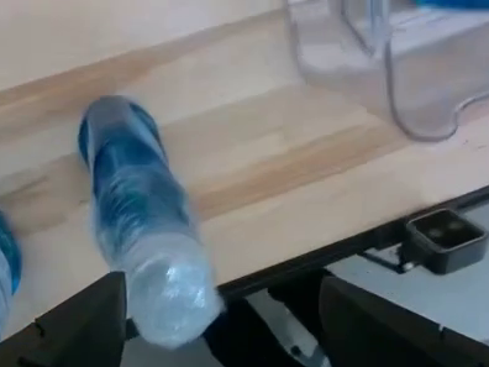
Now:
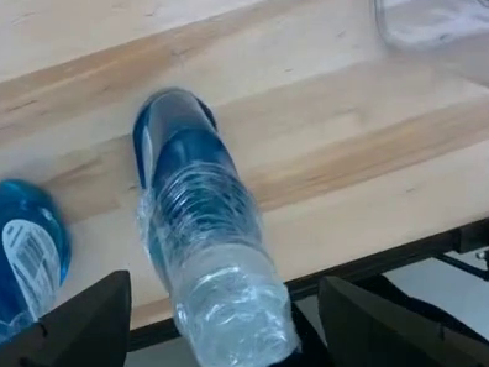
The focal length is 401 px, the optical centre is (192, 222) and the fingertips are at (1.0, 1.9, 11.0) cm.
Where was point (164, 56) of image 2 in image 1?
[106, 81]
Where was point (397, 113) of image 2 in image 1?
[315, 131]
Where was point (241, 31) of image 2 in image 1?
[177, 59]
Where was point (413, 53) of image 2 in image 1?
[322, 82]
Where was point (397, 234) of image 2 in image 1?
[322, 235]
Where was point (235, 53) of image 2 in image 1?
[173, 79]
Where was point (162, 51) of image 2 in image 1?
[103, 77]
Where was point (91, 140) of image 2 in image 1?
[39, 159]
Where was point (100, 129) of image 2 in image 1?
[47, 148]
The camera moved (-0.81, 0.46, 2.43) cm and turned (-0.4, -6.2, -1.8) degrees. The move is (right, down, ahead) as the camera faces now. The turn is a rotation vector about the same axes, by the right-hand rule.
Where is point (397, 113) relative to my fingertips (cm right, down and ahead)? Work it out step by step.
Match in image 1: (315, 131)
Lens distortion: small
Corrected for the turn = (315, 131) rotated by (0.4, 6.2, 1.8) degrees = (368, 129)
Parallax in x = 368 - 397 = -29 px
Pixels from centre = 368 - 192 = 176 px
Depth = (focal length * move right - pixels from centre * move ahead) / parallax = (401 * (-0.81) - 176 * 2.43) / (-29) = (-324.81 - 427.68) / (-29) = -752.49 / (-29) = 25.9 cm
Right of the camera = (x - centre x) * depth / focal length = (397 - 192) * 25.9 / 401 = 13.2 cm
Down from the camera = (y - centre y) * depth / focal length = (113 - 222) * 25.9 / 401 = -7.0 cm
From the fingertips = (right, down, depth) - fingertips = (13.2, -7.0, 25.9) - (1.0, 1.9, 11.0) = (12.2, -8.9, 14.9) cm
Is that point where the fingertips would close? no
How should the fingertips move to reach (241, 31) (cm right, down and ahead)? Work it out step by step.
Match in image 1: (177, 59)
Lens distortion: small
Corrected for the turn = (177, 59) rotated by (0.4, 6.2, 1.8) degrees = (226, 56)
Parallax in y = 56 - 31 = 25 px
Pixels from centre = 56 - 222 = -166 px
Depth = (focal length * move down - pixels from centre * move ahead) / parallax = (401 * 0.46 - (-166) * 2.43) / 25 = (184.46 - (-403.38)) / 25 = 587.84 / 25 = 23.5 cm
Right of the camera = (x - centre x) * depth / focal length = (241 - 192) * 23.5 / 401 = 2.9 cm
Down from the camera = (y - centre y) * depth / focal length = (31 - 222) * 23.5 / 401 = -11.2 cm
From the fingertips = (right, down, depth) - fingertips = (2.9, -11.2, 23.5) - (1.0, 1.9, 11.0) = (1.9, -13.1, 12.5) cm
Is that point where the fingertips would close? no
